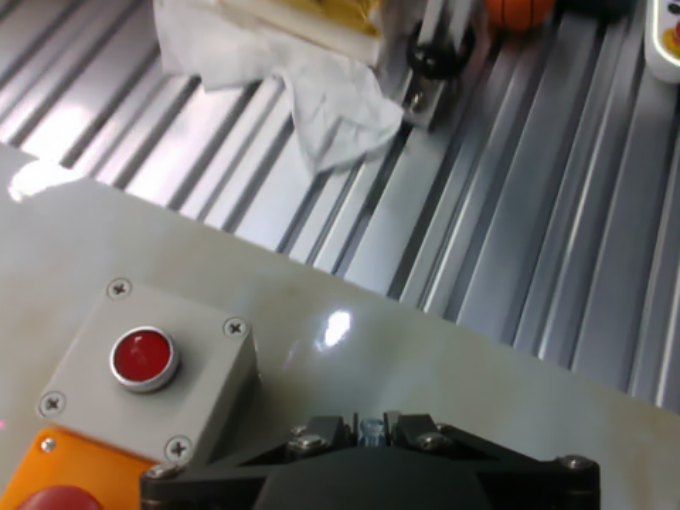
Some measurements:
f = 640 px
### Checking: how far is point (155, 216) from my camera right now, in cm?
It's 42.8 cm away.

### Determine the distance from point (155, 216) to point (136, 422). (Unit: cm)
I'd say 17.3 cm.

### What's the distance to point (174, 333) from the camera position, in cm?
Roughly 30.9 cm.

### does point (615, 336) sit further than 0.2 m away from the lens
Yes

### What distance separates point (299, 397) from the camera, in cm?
It's about 38.0 cm away.

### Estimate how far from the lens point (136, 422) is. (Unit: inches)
11.4 in, roughly.

